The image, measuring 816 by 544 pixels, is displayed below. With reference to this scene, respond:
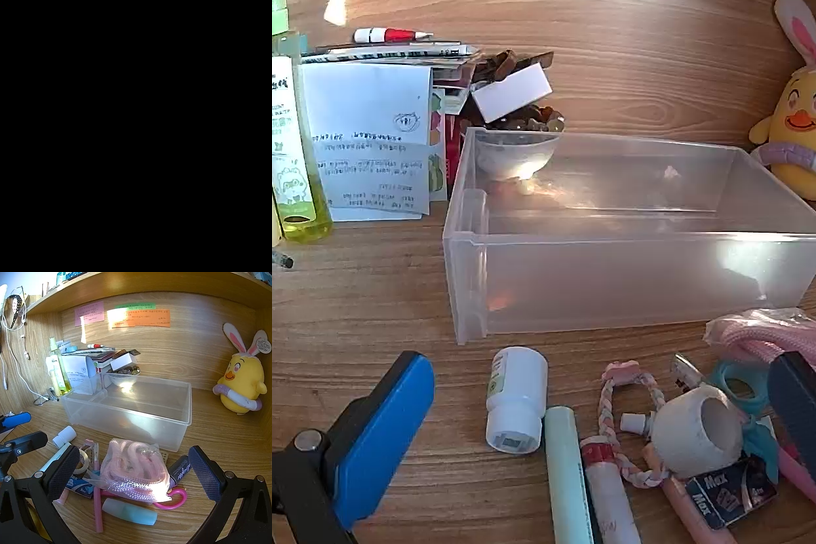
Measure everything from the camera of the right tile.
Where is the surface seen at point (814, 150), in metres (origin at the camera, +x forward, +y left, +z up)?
(0.364, -0.302, 0.135)

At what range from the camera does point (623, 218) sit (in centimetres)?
36.0

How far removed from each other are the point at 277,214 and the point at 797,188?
54.9cm

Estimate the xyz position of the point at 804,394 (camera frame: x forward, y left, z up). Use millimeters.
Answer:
(77, -60, -30)

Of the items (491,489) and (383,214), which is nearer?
(491,489)

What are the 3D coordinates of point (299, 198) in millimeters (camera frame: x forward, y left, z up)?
(278, 199, 54)

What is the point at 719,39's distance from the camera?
40.3cm

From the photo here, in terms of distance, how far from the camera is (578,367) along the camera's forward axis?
229 millimetres

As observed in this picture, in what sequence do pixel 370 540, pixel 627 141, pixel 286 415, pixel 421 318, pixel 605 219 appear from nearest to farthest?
pixel 370 540 → pixel 286 415 → pixel 421 318 → pixel 627 141 → pixel 605 219

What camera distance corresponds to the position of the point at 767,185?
29.9cm

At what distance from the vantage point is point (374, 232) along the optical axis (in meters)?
0.325

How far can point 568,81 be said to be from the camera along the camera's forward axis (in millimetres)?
421

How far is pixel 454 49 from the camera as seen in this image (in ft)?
0.978

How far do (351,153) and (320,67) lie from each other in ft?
0.256

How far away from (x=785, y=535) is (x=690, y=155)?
1.031ft

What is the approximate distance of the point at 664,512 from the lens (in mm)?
157

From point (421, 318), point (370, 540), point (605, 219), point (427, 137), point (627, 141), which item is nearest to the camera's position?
point (370, 540)

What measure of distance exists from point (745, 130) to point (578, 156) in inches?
12.28

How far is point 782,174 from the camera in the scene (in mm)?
414

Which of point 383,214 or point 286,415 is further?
point 383,214

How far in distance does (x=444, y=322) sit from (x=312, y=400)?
99mm

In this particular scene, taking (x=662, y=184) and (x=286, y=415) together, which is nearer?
(x=286, y=415)

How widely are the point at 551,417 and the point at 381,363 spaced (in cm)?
10.6
